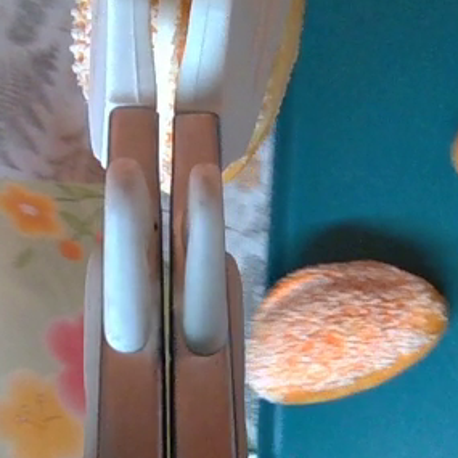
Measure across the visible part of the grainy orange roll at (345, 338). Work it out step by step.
Real span ≈ 6.3 cm
Edge pixels: (335, 263), (353, 392)
Span in the image = sqrt((353 - 335)^2 + (392 - 263)^2) = 130 px
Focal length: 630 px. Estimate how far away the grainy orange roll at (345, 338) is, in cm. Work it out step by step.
Distance from the camera = focal length * real span / span in the image = 630 * 6.3 / 130 = 30.5 cm
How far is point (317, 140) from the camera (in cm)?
33.6
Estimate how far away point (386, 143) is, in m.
0.308
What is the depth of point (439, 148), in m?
0.290
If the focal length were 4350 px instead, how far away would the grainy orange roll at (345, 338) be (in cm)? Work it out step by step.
Distance from the camera = focal length * real span / span in the image = 4350 * 6.3 / 130 = 210.8 cm
